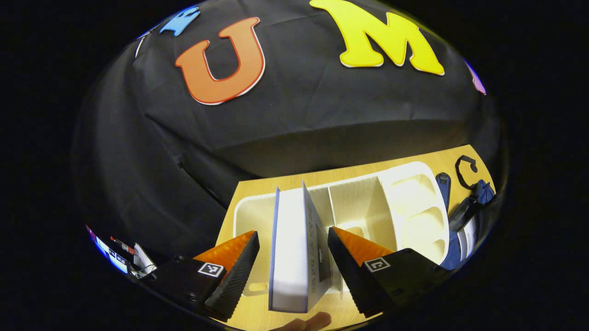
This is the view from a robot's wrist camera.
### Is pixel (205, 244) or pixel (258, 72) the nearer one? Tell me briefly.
Pixel (258, 72).

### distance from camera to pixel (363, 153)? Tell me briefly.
Approximately 39.9 cm.

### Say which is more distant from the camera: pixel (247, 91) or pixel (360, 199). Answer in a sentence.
My answer is pixel (247, 91).

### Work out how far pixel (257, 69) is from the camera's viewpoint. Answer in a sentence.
Pixel (257, 69) sits about 26.2 cm away.

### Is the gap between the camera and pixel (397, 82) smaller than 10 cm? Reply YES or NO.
NO

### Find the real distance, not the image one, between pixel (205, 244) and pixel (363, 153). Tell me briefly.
Straight line: 90.1 cm.

